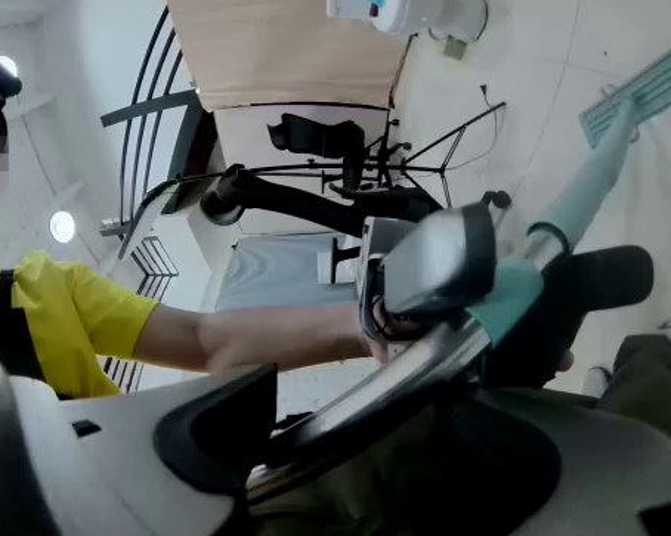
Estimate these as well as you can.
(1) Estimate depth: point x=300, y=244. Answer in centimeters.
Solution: 282.7
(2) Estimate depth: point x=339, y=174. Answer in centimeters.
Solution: 206.1
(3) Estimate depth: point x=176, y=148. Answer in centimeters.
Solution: 211.5
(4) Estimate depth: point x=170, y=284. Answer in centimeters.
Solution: 328.1
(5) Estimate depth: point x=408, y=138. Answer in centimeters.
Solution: 150.7
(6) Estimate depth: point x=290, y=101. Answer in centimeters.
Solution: 172.9
